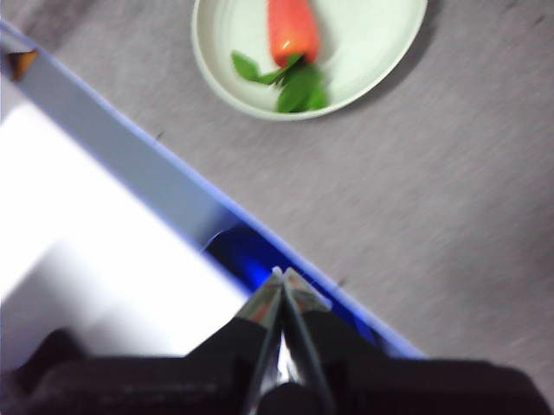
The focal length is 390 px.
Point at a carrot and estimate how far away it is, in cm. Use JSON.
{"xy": [291, 21], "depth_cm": 31.2}
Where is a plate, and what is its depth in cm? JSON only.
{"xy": [366, 35], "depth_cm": 33.4}
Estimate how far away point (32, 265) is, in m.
0.396
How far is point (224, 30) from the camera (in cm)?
37.5
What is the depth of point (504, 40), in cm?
30.6
